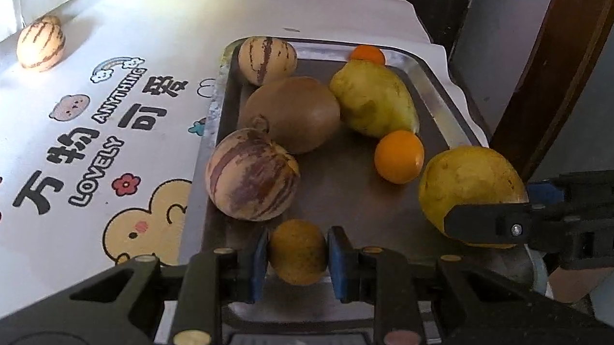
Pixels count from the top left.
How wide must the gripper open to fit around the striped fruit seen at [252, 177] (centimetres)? 4.6
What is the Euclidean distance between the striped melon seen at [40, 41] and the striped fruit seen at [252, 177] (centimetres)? 26.0
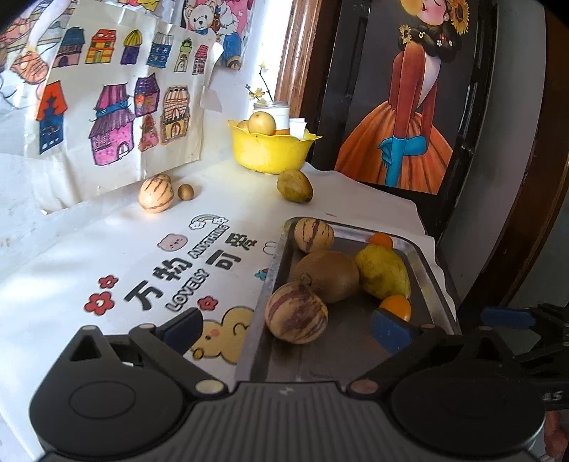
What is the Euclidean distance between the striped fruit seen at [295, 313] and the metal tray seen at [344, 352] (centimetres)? 6.3
